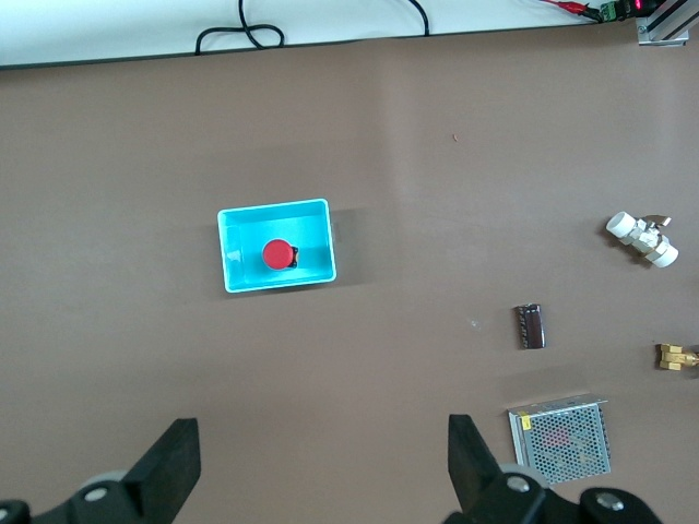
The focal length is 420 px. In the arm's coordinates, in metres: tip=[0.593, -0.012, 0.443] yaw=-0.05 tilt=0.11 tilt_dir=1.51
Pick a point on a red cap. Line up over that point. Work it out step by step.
Red cap: pixel (277, 253)
Where the gripper would land: (346, 317)
Offset right in the picture ≈ -0.085 m
Offset up in the picture ≈ 0.090 m
Picture right, in the arm's axes = (cos(yaw), sin(yaw)) = (cos(-0.05), sin(-0.05)) = (0.999, -0.050)
Picture up, in the arm's axes = (-sin(yaw), cos(yaw)) = (0.050, 0.999)
Move = offset right · picture right + offset up · picture up = -0.085 · (0.999, -0.050) + 0.090 · (0.050, 0.999) = (-0.080, 0.094) m
New position = tip + move = (0.593, -0.012) + (-0.080, 0.094) = (0.513, 0.082) m
Distance to move = √((-0.080)² + 0.094²) = 0.123 m
Lined up to begin with (within 0.02 m)? 0.123 ≥ 0.02, so no
